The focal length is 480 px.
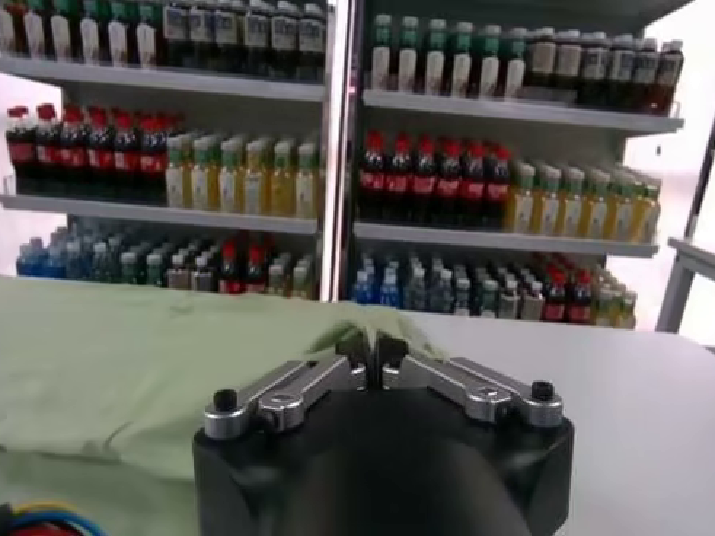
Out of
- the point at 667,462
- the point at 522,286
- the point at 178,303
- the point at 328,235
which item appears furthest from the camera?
the point at 522,286

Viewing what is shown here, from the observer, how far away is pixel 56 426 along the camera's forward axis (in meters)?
0.340

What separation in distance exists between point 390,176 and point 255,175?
1.230 ft

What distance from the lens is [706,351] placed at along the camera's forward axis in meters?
0.526

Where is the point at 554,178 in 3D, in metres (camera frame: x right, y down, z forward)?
(0.547, -0.249, 1.313)

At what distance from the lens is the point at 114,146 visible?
136.5 centimetres

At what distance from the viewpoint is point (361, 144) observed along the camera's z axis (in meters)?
1.305

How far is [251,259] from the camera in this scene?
4.649 ft

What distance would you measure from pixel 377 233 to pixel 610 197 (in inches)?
26.18

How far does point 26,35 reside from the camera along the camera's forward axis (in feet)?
4.341

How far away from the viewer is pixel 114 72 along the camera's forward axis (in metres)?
1.286

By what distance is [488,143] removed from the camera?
1.485 metres

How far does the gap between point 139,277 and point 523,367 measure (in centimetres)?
128.5

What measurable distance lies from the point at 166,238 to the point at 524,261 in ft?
3.905

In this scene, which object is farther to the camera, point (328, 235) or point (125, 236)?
point (125, 236)

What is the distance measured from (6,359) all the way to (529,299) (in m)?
1.241

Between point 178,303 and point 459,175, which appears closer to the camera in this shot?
point 178,303

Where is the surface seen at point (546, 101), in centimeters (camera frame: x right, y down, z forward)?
(52.8, -46.4, 131.5)

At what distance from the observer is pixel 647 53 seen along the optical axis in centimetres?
124.7

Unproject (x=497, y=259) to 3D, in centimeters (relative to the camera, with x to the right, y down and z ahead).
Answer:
(47.3, -2.7, 160.6)

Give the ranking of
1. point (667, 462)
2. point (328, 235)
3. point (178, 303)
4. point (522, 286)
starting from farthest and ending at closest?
1. point (522, 286)
2. point (328, 235)
3. point (178, 303)
4. point (667, 462)

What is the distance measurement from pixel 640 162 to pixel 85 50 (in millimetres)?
1658

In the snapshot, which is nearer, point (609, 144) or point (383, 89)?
point (383, 89)
